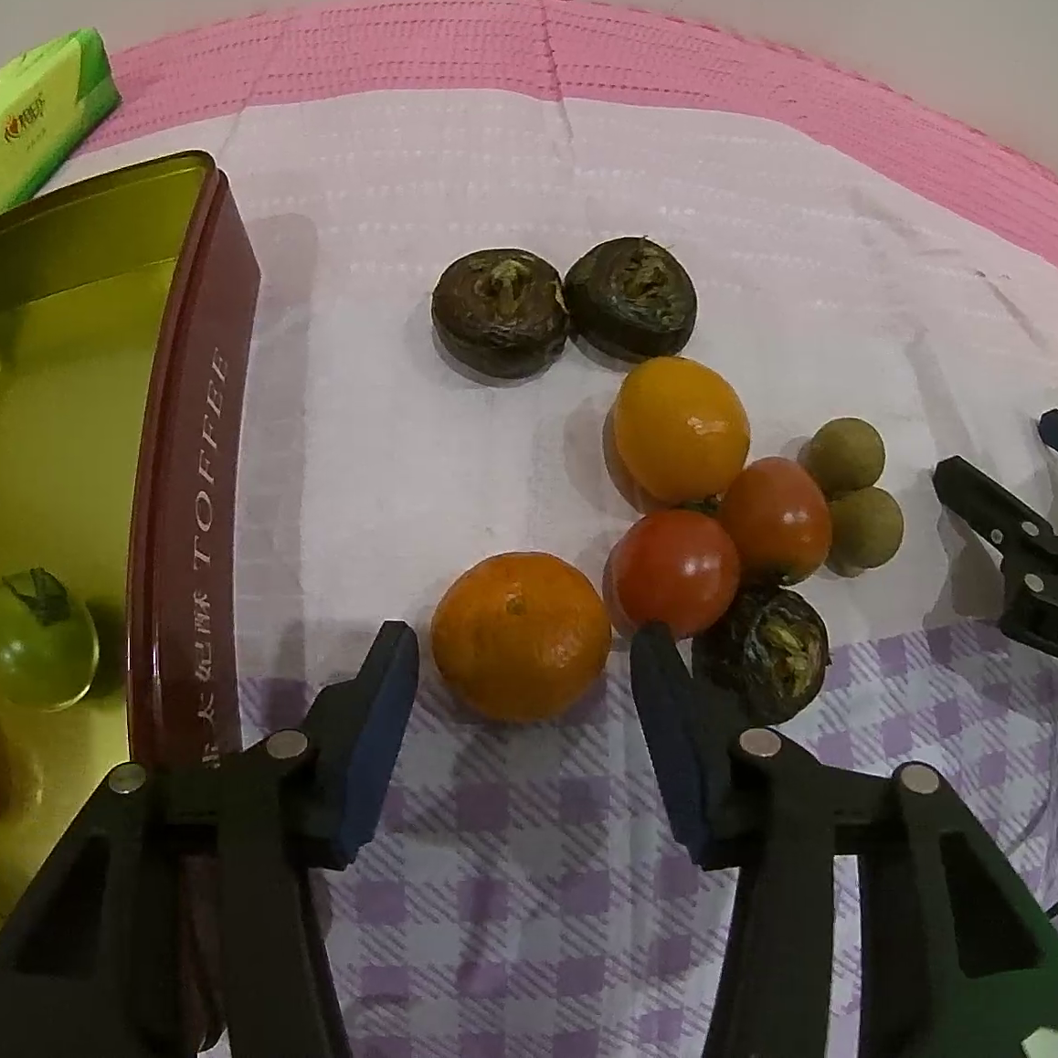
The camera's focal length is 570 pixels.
(1) check: width of the dark wrinkled fruit at [497, 309] < 53 mm? Reply YES or NO.
Solution: YES.
(2) At what distance from the camera does the dark wrinkled fruit at [497, 309] appear?
Solution: 147 mm.
